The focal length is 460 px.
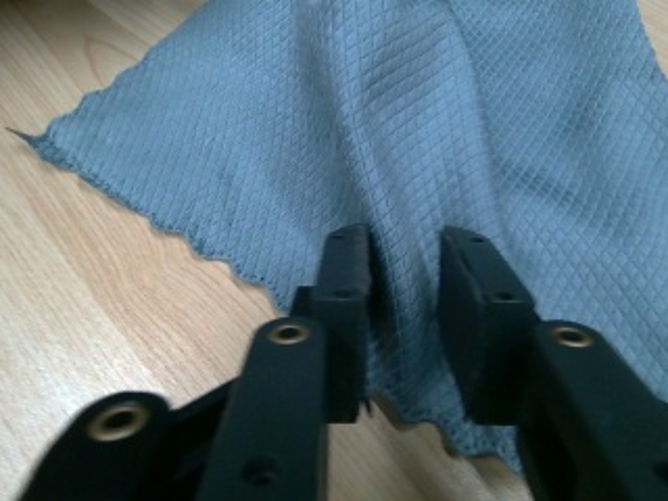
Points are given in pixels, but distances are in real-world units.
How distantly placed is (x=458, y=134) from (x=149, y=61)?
105 millimetres

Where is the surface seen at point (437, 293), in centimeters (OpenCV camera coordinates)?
(2.2, 0.9, 9.6)

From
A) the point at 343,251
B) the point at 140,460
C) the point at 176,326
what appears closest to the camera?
the point at 140,460

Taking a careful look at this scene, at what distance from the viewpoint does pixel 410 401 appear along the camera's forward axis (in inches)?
3.42

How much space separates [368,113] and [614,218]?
0.07 meters

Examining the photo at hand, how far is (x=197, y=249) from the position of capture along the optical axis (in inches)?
4.80

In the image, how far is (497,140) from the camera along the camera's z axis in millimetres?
127

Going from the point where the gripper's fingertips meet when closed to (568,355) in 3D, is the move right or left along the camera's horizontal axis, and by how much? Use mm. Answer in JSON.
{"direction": "right", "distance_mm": 16}

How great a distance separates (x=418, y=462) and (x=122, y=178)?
0.327ft

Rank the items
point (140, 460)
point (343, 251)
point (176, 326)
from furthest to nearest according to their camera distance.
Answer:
point (176, 326) → point (343, 251) → point (140, 460)

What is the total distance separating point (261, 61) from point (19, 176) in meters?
0.08

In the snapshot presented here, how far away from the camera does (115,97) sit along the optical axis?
143 millimetres

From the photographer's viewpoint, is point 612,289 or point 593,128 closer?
point 612,289

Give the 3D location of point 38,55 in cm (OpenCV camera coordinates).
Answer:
(-10.1, -6.7, 16.3)

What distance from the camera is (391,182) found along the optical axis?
0.344ft

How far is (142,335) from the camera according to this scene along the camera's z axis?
0.11 meters

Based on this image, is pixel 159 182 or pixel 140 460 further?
pixel 159 182

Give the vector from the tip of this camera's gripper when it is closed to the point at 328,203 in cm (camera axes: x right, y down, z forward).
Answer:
(-1.8, -1.8, 0.3)

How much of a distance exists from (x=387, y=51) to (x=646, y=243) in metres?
0.08

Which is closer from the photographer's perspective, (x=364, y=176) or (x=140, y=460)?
(x=140, y=460)

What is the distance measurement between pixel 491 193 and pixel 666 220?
0.139 ft

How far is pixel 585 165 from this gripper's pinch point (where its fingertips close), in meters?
0.06

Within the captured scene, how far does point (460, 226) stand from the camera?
0.10m

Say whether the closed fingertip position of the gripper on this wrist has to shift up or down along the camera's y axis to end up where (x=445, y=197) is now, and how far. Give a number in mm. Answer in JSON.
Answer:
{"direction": "up", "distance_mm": 19}

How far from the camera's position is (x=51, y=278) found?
12.1 cm

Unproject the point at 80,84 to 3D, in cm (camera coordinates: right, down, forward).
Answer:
(-8.3, -5.5, 15.5)

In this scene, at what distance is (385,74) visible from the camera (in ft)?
0.37
